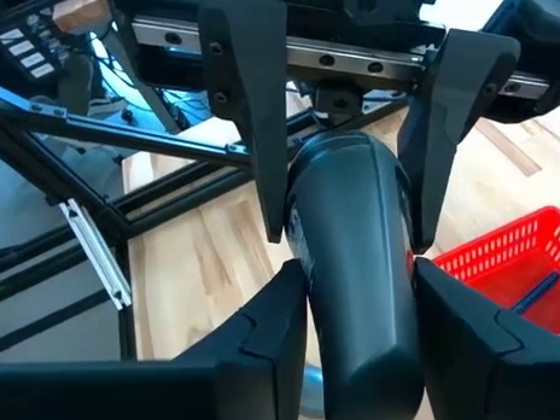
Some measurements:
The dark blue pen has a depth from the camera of 15.3 inches.
